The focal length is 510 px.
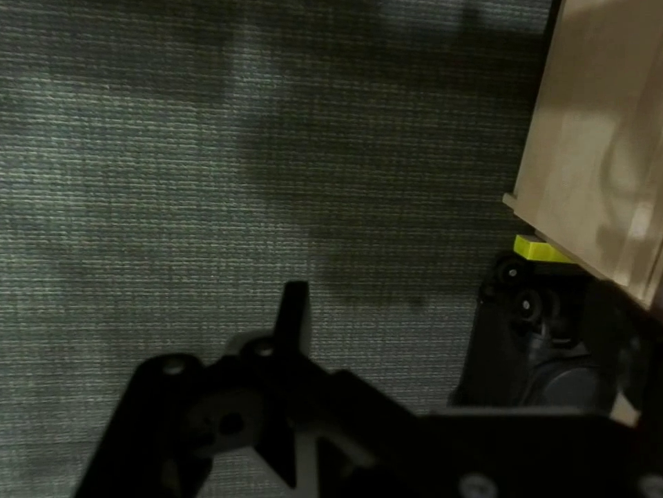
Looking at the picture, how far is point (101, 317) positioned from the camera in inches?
33.87

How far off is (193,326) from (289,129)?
0.375 metres

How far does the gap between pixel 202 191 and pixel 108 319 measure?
27.3cm

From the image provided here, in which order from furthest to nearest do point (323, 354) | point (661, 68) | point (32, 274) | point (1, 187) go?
point (323, 354) → point (32, 274) → point (1, 187) → point (661, 68)

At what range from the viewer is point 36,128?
746 mm

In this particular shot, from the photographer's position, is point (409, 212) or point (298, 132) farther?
point (409, 212)

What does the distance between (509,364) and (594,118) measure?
398 millimetres

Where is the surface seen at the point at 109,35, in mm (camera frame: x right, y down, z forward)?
(-305, -294, 715)

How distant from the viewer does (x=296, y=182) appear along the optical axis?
0.818 metres

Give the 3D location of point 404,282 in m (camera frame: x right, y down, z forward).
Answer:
(0.131, 0.060, 0.905)

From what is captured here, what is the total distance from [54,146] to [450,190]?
614 mm

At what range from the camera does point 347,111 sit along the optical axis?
0.788m

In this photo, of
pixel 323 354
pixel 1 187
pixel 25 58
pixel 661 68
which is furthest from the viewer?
pixel 323 354

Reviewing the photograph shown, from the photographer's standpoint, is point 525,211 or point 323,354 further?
point 323,354

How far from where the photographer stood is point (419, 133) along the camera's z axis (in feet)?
2.663

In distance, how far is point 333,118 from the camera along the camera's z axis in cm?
78.9

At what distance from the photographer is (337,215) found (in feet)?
2.772

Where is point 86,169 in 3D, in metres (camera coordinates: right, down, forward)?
(-0.364, -0.119, 0.774)

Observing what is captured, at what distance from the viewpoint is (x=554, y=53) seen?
28.13 inches

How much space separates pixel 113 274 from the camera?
837mm

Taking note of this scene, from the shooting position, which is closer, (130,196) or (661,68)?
(661,68)

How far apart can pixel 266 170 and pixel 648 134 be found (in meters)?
0.521

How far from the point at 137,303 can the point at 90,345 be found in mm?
113
